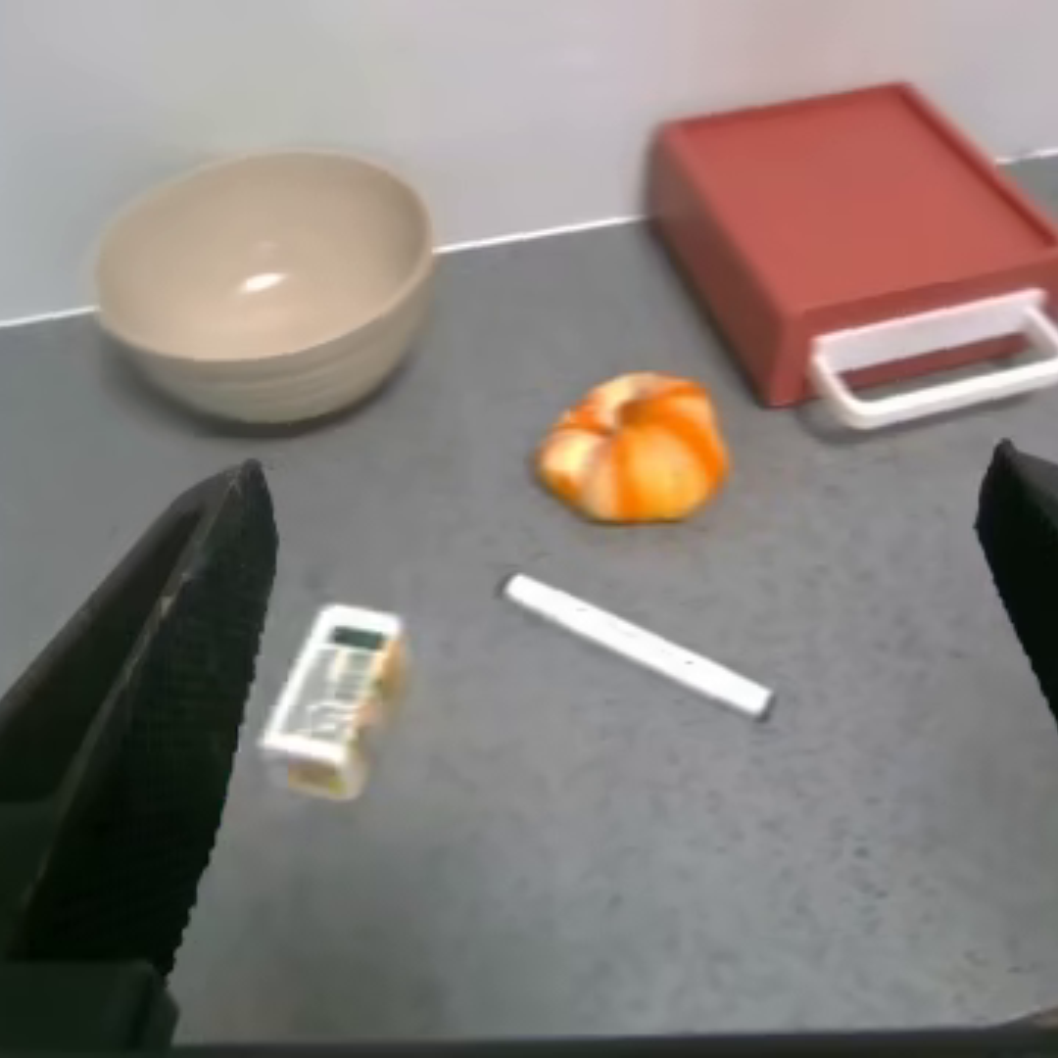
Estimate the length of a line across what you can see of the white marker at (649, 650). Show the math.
Actual span ~ 14.4 cm
Edge pixels: (508, 583), (768, 707)
Span in the image = sqrt((768 - 508)**2 + (707 - 583)**2) = 288 px
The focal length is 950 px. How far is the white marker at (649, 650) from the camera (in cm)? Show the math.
Depth = focal length * actual span / span in the image = 950 * 14.4 / 288 = 47.5 cm
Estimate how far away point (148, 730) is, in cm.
8.3
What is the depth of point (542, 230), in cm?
70.5
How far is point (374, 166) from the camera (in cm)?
59.1
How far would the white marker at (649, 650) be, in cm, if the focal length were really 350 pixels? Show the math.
Depth = focal length * actual span / span in the image = 350 * 14.4 / 288 = 17.5 cm
